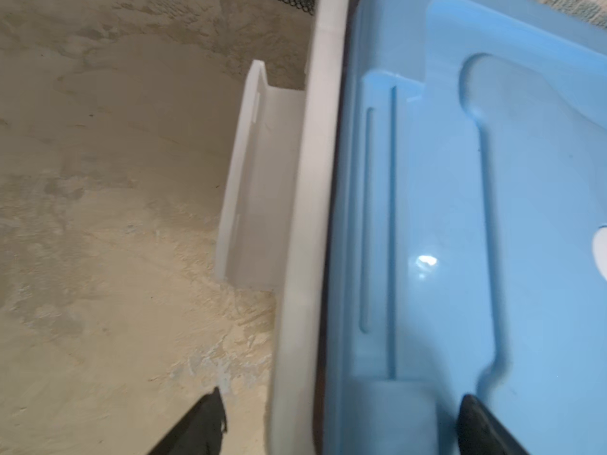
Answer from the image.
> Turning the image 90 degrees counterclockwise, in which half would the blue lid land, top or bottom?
Top.
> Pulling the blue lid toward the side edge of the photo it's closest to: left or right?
Right.
